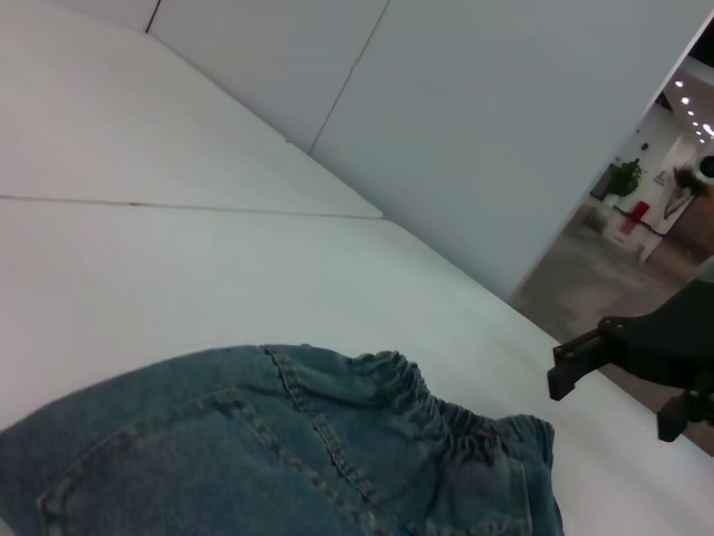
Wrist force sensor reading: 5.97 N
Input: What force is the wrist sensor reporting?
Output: 5.97 N
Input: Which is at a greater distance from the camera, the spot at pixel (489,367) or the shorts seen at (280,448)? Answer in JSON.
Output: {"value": "spot at pixel (489,367)"}
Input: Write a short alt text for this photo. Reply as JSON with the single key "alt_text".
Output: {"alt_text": "A blue denim garment lying on a white surface beside a pale panel, with a dark gripper at the right edge."}
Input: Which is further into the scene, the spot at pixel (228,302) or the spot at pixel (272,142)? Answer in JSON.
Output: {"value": "spot at pixel (272,142)"}
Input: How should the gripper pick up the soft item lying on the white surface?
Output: Pinch a raised fold of the fabric firmly and lift it slowly so it doesn't slip or drag.
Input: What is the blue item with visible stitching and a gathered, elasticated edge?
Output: A denim garment
